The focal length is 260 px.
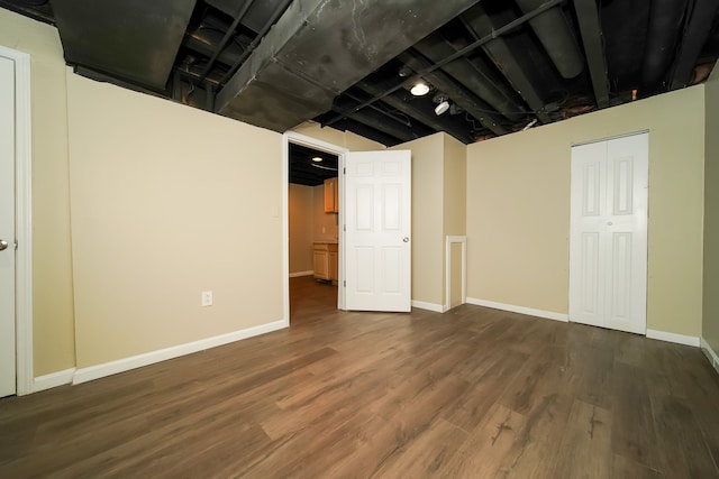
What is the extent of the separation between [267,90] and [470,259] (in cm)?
321

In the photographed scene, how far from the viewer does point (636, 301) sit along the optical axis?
2498mm

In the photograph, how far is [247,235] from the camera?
2.52 m

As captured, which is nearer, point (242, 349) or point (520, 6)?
point (520, 6)

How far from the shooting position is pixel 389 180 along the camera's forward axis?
10.8 feet

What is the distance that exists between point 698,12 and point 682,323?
2.40 metres

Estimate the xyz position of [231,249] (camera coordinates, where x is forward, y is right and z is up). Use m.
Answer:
(2.41, -1.20, -0.10)

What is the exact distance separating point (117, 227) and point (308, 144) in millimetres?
1909

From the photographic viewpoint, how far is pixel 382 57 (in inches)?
62.6

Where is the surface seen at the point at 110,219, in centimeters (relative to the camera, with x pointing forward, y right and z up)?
(185, -179, 15)

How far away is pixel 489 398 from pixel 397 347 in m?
0.84

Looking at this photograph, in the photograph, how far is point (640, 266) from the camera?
97.6 inches

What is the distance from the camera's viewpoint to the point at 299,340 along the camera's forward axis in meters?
2.42

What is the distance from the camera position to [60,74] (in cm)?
169

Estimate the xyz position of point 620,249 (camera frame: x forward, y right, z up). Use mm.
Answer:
(2588, 2641, -102)

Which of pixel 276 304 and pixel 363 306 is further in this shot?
pixel 363 306

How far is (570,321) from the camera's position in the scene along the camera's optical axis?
2.88m

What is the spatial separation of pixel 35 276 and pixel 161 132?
125 cm

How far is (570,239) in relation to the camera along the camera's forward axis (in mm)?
2887

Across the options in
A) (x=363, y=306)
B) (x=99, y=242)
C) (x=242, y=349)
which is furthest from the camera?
(x=363, y=306)

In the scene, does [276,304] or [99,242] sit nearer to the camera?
[99,242]

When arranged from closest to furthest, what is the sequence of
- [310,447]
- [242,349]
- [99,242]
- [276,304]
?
[310,447] < [99,242] < [242,349] < [276,304]

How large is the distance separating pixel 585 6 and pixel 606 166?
1.78 metres
